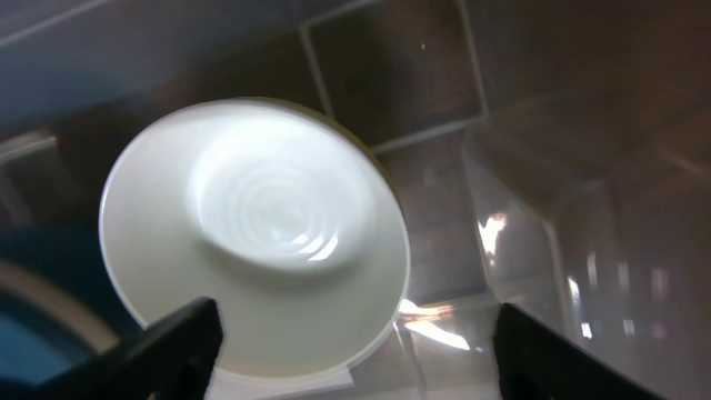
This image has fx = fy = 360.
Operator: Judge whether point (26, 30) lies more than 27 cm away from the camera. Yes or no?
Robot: no
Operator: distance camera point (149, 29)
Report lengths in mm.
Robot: Seen from the camera, point (149, 29) lies at a depth of 179 mm.
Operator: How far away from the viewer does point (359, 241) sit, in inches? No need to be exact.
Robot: Along the camera's viewing axis, point (359, 241) is 7 in out.
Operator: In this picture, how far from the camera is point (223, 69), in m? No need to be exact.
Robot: From where the picture was taken, point (223, 69) is about 0.18 m away.
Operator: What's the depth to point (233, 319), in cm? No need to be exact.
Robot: Seen from the camera, point (233, 319) lies at a depth of 17 cm.
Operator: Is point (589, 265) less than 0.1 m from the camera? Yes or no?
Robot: no
